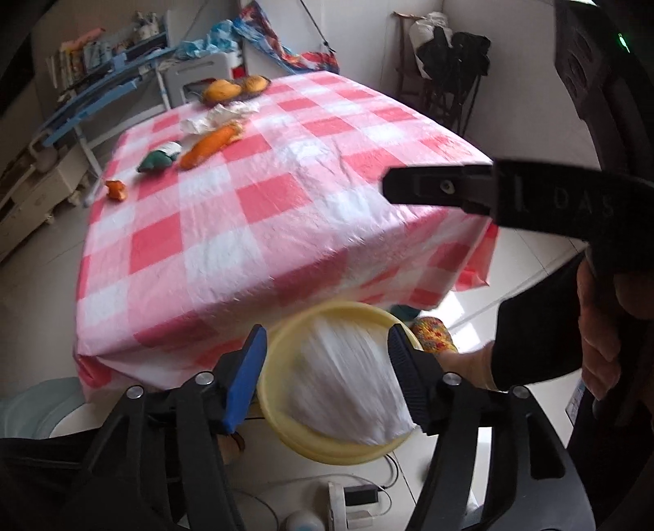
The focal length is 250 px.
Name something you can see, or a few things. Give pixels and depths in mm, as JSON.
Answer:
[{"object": "worktop", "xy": [286, 195], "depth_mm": 212}, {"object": "yellow bin", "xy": [282, 412], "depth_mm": 269}, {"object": "white tissue", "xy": [347, 392], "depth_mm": 284}]

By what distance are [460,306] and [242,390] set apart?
69.4 centimetres

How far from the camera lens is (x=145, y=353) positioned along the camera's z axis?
155mm

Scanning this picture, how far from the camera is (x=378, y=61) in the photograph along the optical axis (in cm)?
110.1

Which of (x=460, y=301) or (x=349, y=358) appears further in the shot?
(x=460, y=301)

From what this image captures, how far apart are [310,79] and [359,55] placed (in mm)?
1025

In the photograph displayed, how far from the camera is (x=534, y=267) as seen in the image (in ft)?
2.329

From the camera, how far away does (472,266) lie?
0.371 metres

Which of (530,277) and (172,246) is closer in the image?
(172,246)

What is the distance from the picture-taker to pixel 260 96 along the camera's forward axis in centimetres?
38.4

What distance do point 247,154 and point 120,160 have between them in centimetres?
24.8

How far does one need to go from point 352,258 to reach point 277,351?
0.625 ft

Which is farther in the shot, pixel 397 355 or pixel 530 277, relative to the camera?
pixel 530 277

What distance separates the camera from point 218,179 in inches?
9.12

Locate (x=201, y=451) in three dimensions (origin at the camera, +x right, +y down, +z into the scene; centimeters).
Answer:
(-3.1, 4.7, 4.5)

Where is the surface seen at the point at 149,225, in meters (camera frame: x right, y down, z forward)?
(-0.166, -0.038, 0.195)

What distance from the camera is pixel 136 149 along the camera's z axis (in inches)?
11.71

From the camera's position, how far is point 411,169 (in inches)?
3.98
